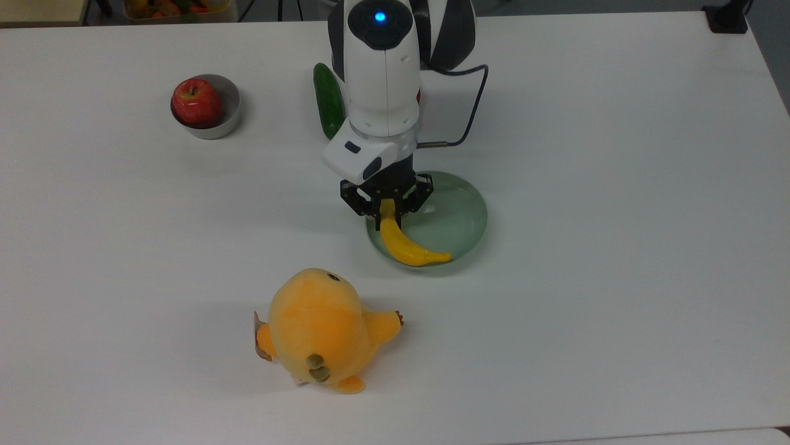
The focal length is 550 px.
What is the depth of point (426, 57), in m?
0.674
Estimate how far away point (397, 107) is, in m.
0.623
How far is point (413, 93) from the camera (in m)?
0.624
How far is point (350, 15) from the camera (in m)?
0.581
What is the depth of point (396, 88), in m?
0.601
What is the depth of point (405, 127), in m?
0.655
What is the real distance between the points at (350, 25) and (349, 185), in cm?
25.7
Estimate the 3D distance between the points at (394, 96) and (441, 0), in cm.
14.3
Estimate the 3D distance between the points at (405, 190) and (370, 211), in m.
0.068
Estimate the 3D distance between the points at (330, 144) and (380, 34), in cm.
15.9
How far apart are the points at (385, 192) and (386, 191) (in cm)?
0.3
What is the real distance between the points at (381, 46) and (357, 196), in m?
0.281
